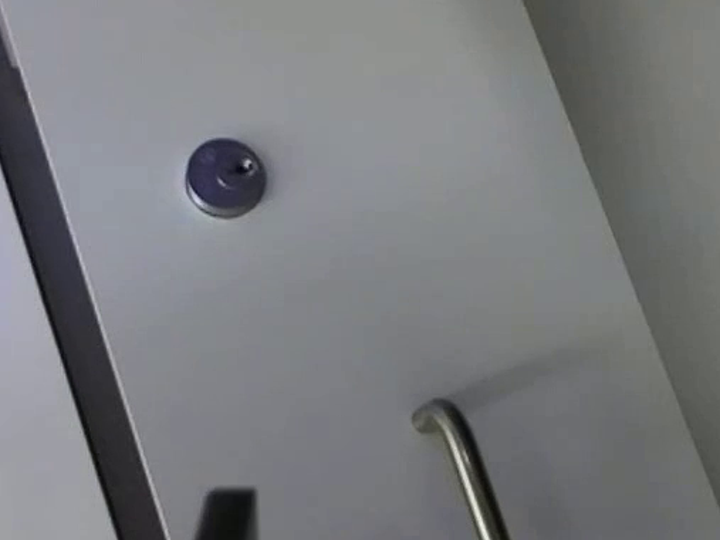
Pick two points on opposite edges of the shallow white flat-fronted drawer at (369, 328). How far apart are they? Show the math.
Physical size ~ 16.0 cm
Endpoints: (131, 421), (611, 234)
Size in pixels = sqrt((611 - 131)**2 + (421 - 234)**2) = 515 px
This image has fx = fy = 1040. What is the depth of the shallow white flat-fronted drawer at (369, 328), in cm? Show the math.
Depth = focal length * physical size / size in pixels = 1040 * 16.0 / 515 = 32.3 cm
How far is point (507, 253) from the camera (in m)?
0.32
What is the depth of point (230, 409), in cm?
29.6
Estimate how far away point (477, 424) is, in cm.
30.5
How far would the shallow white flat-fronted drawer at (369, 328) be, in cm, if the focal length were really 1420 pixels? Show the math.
Depth = focal length * physical size / size in pixels = 1420 * 16.0 / 515 = 44.1 cm
